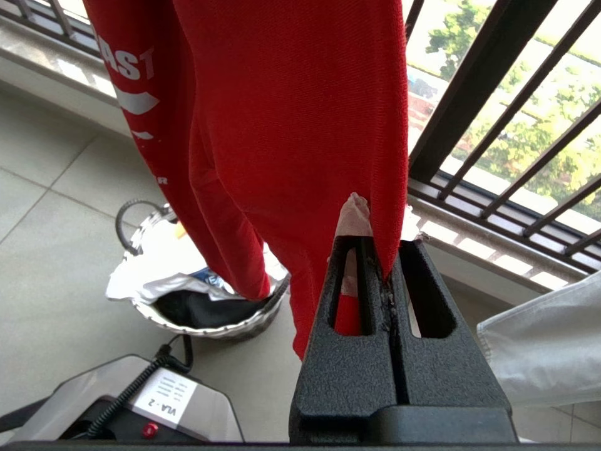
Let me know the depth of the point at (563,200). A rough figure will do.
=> 81 cm.
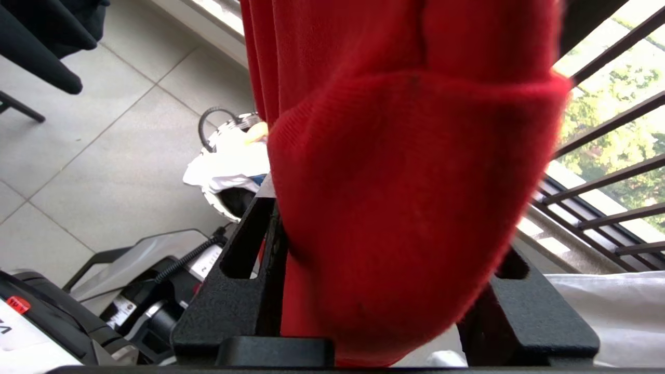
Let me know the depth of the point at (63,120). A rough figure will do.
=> 126 cm.
